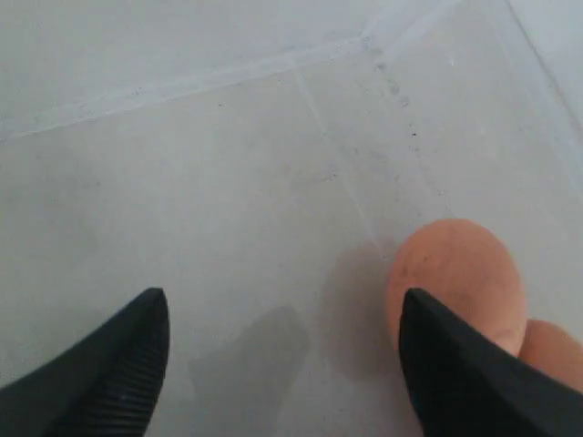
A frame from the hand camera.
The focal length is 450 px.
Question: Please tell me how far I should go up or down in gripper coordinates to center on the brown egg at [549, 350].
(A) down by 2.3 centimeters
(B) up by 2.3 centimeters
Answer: A

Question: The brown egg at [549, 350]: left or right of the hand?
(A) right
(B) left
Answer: A

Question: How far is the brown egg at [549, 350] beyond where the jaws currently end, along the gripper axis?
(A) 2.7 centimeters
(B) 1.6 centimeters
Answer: B

